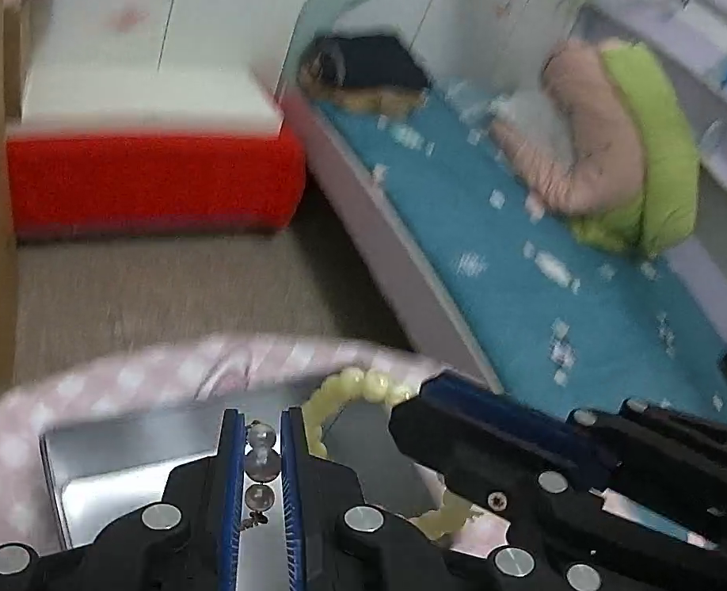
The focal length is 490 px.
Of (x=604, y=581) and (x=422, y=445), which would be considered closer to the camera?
(x=604, y=581)

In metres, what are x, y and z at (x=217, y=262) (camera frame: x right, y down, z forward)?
(-0.399, -0.092, 1.304)

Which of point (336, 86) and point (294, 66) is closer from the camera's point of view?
point (336, 86)

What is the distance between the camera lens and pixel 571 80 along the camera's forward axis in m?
1.298

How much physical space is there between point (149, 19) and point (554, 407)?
4.341 ft

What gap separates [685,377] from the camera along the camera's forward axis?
1094 millimetres

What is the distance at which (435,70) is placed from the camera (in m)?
1.627

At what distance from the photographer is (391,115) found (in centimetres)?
132.6

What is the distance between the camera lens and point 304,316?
1.296 meters

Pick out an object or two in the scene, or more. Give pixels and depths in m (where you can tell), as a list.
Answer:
- silver bead necklace (260, 466)
- open grey metal box (122, 468)
- bed (542, 246): 1.183 m
- red bench (154, 175): 1.067 m

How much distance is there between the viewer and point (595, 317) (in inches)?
42.04

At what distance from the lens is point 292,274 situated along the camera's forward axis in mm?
1385

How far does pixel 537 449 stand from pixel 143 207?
3.932 ft

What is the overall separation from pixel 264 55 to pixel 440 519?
1.460m

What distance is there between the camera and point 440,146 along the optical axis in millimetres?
1333

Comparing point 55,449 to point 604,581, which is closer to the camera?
point 604,581

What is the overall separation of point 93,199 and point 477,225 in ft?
2.994

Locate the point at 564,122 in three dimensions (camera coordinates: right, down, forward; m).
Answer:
(0.631, -0.514, 1.344)
